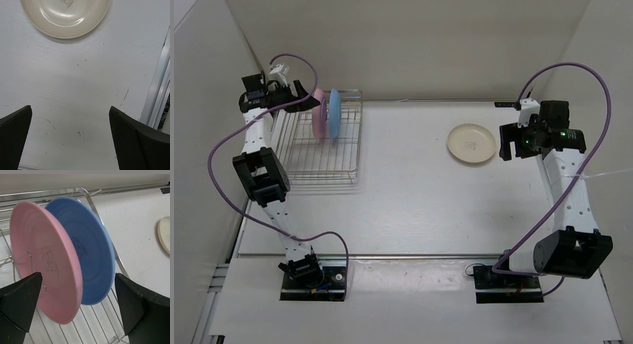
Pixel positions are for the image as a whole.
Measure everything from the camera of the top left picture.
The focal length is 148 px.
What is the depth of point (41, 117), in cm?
38.2
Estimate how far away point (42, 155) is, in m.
0.401
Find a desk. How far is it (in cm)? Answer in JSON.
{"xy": [1, 67], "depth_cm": 35.8}
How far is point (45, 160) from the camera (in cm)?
40.4
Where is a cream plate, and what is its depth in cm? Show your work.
Location: (65, 13)
Endpoints: (29, 19), (101, 19)
Apparent size = 101 - 29 = 72 px
Actual size ≈ 16.4 cm
Distance = focal length × actual size / apparent size = 148 × 16.4 / 72 = 33.7 cm
